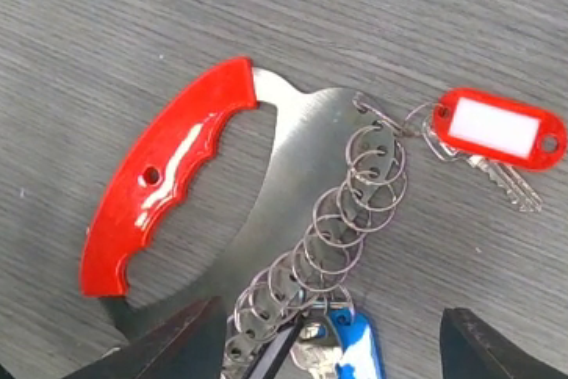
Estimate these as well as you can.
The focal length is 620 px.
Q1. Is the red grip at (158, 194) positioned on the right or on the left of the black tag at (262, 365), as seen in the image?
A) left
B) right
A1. A

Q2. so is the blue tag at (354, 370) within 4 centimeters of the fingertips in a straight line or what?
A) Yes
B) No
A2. B

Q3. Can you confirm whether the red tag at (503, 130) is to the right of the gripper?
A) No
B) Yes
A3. B

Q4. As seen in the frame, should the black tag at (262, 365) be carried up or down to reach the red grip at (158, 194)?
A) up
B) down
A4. A

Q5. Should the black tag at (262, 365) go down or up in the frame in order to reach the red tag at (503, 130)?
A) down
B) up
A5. B

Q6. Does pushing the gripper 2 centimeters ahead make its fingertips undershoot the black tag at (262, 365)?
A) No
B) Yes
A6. B

